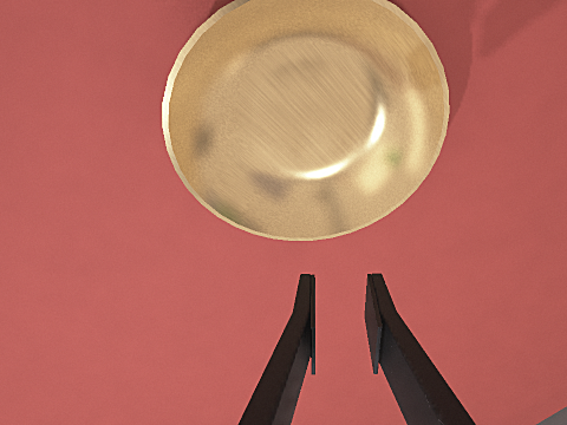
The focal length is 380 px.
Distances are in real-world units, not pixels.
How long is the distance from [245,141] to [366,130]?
0.082 m

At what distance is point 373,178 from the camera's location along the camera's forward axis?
26.2 cm

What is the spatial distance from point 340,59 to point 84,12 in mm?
138

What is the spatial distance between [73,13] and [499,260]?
381 mm

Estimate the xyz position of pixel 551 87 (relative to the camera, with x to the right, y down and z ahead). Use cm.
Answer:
(18.0, -8.4, 24.0)

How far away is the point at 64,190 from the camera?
0.281m

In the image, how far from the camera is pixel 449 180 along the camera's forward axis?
0.943ft

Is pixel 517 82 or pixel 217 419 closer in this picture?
pixel 517 82

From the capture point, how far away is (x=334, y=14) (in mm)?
193

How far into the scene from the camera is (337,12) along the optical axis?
0.191 metres

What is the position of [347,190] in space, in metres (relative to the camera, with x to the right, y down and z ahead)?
(0.047, -0.016, 0.271)

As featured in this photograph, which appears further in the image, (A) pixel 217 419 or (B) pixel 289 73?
(A) pixel 217 419

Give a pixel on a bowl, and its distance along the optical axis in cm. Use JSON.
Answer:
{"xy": [305, 115], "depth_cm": 24.4}

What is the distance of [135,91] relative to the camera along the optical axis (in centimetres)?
23.6

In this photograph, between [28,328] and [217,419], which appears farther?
[217,419]

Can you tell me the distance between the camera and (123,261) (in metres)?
0.330

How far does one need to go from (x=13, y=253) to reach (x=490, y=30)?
375mm

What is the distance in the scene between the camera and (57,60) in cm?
22.3
